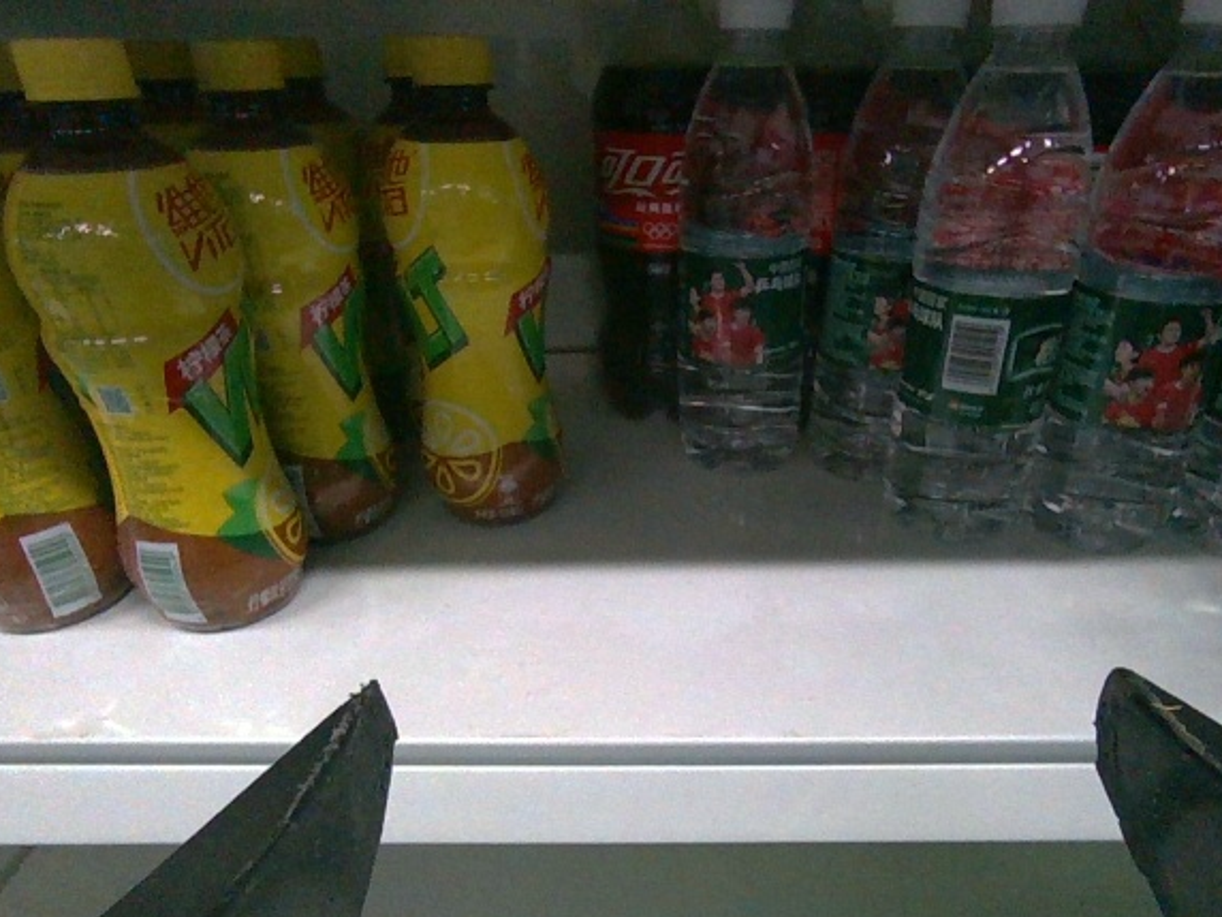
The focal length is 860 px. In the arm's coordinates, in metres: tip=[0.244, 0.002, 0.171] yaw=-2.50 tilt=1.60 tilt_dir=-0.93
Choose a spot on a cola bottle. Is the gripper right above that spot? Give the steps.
Cola bottle: pixel (641, 212)
Going straight down, the gripper lands: below the image
Gap right in the image ≈ -0.017 m
Gap up in the image ≈ 0.396 m
Image right, in the arm's axes = (cos(yaw), sin(yaw)) = (cos(-2.50), sin(-2.50)) = (-0.801, -0.598)
Image up, in the arm's axes = (-sin(yaw), cos(yaw)) = (0.598, -0.801)
Move = gap right × image right + gap up × image up = -0.017 × (-0.801, -0.598) + 0.396 × (0.598, -0.801) = (0.250, -0.307) m
Goal = tip + move = (0.244, 0.002) + (0.250, -0.307) = (0.494, -0.305) m
Length of the move = √(0.250² + (-0.307)²) = 0.396 m
Lined up (within 0.02 m)? 0.396 ≥ 0.02, so no
